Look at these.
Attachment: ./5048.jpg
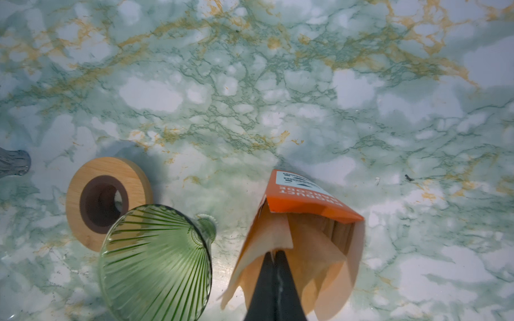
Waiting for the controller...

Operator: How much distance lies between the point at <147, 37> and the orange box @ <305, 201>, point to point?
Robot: 0.28 m
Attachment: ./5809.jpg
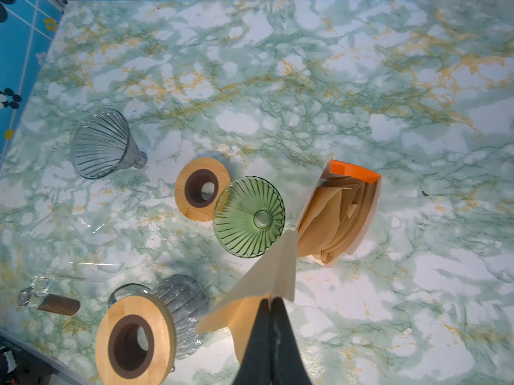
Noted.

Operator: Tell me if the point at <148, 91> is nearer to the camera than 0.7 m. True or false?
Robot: True
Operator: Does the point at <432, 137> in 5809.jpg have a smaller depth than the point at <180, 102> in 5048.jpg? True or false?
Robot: False
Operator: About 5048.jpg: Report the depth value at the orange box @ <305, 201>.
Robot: 0.10 m
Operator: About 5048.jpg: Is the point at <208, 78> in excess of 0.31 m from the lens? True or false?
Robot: False
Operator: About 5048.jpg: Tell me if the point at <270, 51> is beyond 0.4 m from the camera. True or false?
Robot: False
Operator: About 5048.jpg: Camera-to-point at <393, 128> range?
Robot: 0.19 m
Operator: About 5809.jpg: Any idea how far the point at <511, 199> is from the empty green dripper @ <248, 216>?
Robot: 0.35 m
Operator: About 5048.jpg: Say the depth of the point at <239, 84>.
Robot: 0.22 m
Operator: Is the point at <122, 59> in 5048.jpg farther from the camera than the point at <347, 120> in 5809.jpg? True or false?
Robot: False
